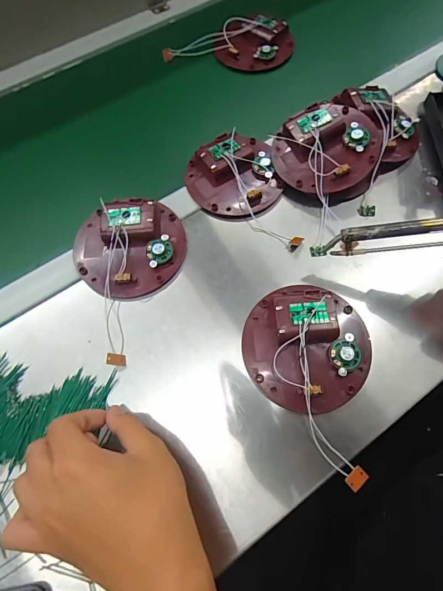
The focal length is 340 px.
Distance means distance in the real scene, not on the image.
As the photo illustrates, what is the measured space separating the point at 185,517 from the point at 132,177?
57.6cm

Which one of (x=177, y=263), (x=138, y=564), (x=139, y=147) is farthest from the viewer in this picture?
(x=139, y=147)

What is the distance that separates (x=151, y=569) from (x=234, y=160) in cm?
37.8

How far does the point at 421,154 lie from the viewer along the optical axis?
40.8 cm

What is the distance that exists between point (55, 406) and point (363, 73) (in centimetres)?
106.5

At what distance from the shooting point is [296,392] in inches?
12.30

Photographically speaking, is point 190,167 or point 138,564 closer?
point 138,564

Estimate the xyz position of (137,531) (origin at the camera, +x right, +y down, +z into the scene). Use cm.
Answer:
(-5.2, 14.6, 21.7)

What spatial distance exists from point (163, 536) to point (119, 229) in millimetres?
278

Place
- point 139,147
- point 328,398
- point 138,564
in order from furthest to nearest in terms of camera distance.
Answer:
1. point 139,147
2. point 328,398
3. point 138,564

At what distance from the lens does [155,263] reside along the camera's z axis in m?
0.363

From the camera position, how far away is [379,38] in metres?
0.775

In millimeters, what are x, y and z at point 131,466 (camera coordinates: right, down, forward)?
(-62, 119, 242)

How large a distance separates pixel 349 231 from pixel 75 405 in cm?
29.8

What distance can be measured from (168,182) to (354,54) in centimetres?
58.7

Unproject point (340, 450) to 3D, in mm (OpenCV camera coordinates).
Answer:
(137, 177, 392)

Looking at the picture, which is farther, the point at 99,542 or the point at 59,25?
the point at 59,25

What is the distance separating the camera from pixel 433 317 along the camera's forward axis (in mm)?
353

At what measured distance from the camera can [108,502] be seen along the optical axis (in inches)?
8.69

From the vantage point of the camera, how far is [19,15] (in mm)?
632

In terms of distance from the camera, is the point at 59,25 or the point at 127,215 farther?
the point at 59,25

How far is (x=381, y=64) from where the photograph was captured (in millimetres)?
877

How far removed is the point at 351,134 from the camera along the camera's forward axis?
0.379 metres
